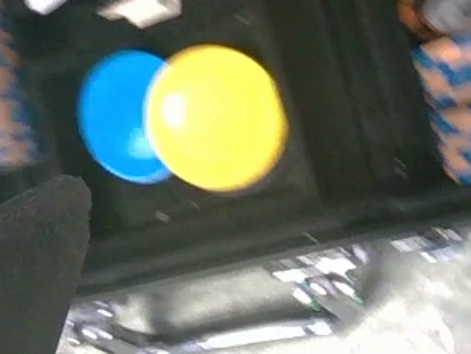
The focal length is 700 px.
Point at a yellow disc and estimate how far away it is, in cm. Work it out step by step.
Pixel: (213, 104)
Edges: (217, 45), (217, 189)
Span in the image = 189 - 45 = 144 px
Physical span ≈ 5.1 cm
Distance from the camera = focal length × physical span / span in the image = 700 × 5.1 / 144 = 24.8 cm
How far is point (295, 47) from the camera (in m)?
0.236
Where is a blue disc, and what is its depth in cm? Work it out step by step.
Pixel: (119, 77)
Edges: (119, 52), (125, 180)
Span in the image = √((125 - 119)² + (180 - 52)²) = 128 px
Physical span ≈ 4.9 cm
Distance from the camera = focal length × physical span / span in the image = 700 × 4.9 / 128 = 26.8 cm
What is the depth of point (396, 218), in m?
0.209
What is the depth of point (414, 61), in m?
0.226
